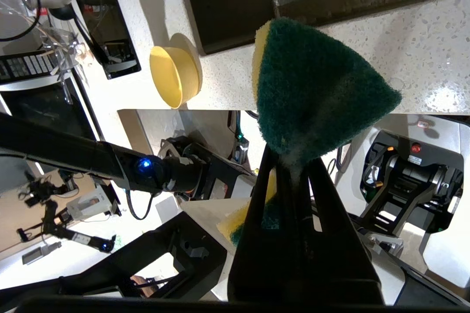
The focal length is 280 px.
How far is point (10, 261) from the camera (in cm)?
273.8
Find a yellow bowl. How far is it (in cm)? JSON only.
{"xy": [181, 74], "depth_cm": 50.4}
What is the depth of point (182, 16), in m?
0.507
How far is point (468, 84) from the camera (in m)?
0.238
